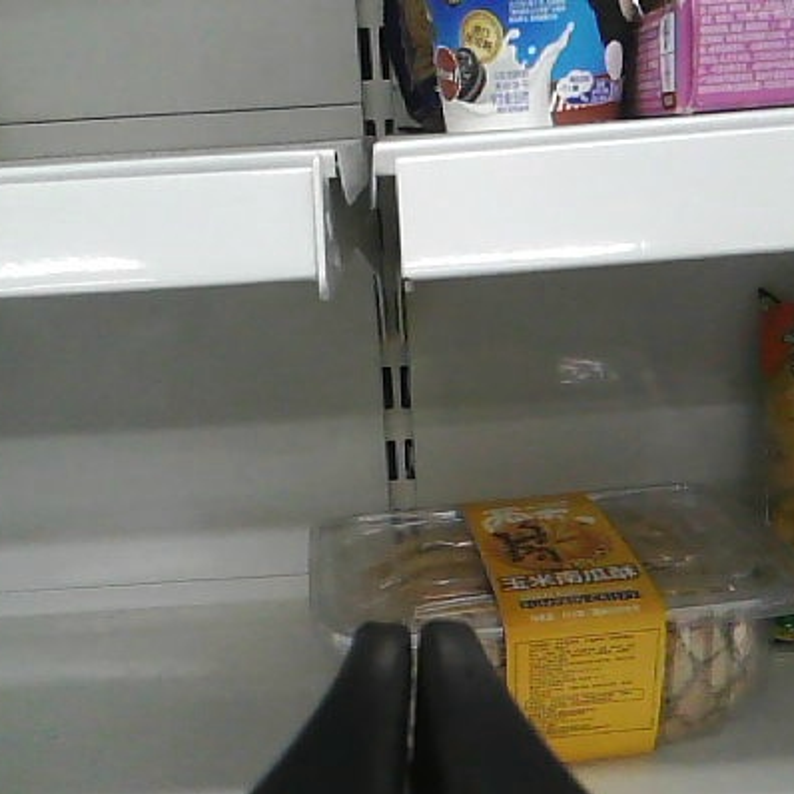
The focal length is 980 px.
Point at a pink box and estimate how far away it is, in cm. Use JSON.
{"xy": [711, 54], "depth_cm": 30.6}
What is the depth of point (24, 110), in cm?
57.4
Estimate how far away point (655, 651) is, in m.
0.445
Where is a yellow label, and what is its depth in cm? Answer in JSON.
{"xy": [583, 609], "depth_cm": 44.1}
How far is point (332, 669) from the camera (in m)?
0.585
